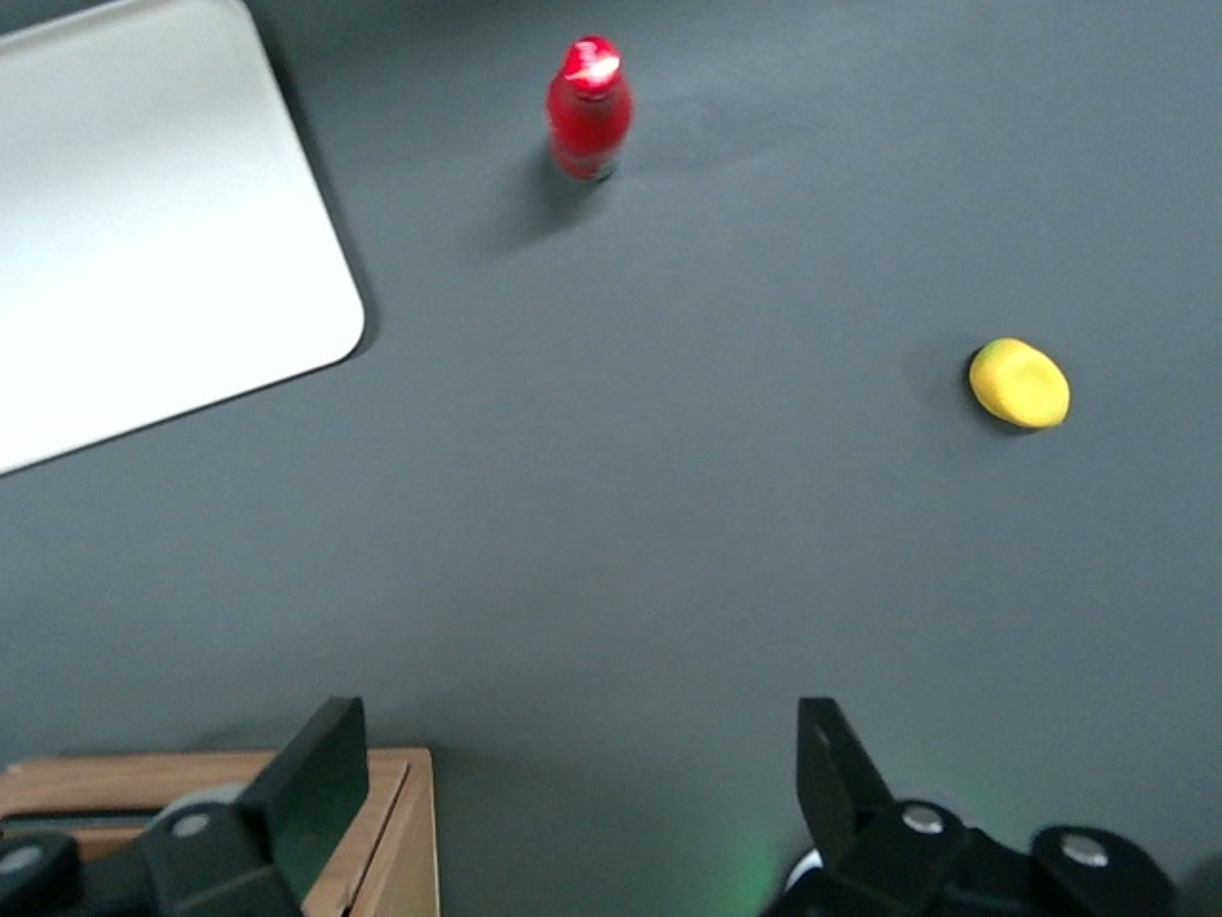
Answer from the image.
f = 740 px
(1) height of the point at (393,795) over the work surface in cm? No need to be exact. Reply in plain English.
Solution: It's 7 centimetres up.
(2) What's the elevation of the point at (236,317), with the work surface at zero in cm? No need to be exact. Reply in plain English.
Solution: Its height is 0 centimetres.
